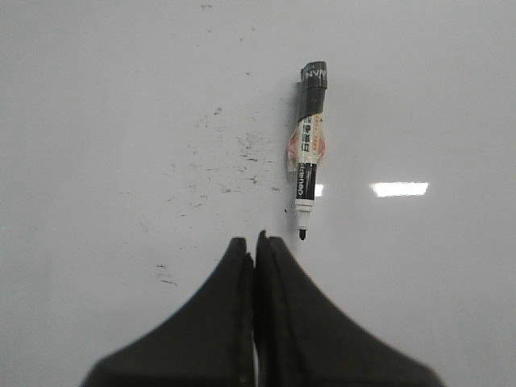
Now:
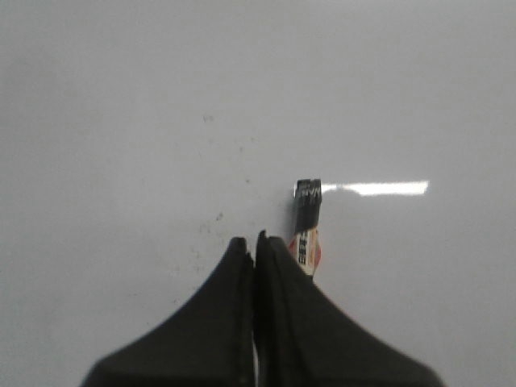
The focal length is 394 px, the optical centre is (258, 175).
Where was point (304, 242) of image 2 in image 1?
[307, 128]
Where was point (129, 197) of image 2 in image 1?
[121, 91]
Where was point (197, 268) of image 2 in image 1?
[194, 164]
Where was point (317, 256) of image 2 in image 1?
[321, 148]
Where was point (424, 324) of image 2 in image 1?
[437, 222]
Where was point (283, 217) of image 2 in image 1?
[285, 111]
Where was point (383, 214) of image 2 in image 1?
[392, 107]
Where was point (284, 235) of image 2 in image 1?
[286, 130]
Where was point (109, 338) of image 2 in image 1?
[100, 236]
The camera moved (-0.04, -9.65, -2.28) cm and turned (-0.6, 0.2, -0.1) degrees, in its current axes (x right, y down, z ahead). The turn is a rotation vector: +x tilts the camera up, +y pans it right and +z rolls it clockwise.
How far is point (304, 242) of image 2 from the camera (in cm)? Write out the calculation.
Match in image 1: (307, 128)
Lens distortion: small
Corrected for the turn = (307, 128) rotated by (0.6, -0.2, 0.1) degrees = (306, 124)
Shift in y = 124 - 242 = -118 px
Pixels from centre = 124 - 175 = -51 px
Depth = (focal length · move down - pixels from centre · move ahead) / shift = (394 · (-9.65) - (-51) · (-2.28)) / (-118) = (-3802.1 - 116.28) / (-118) = -3918.38 / (-118) = 33.2 cm
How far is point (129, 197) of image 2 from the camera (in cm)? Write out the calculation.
Match in image 1: (121, 91)
Lens distortion: small
Corrected for the turn = (121, 91) rotated by (0.6, -0.2, 0.1) degrees = (119, 86)
Shift in y = 86 - 197 = -111 px
Pixels from centre = 86 - 175 = -89 px
Depth = (focal length · move down - pixels from centre · move ahead) / shift = (394 · (-9.65) - (-89) · (-2.28)) / (-111) = (-3802.1 - 202.92) / (-111) = -4005.02 / (-111) = 36.1 cm
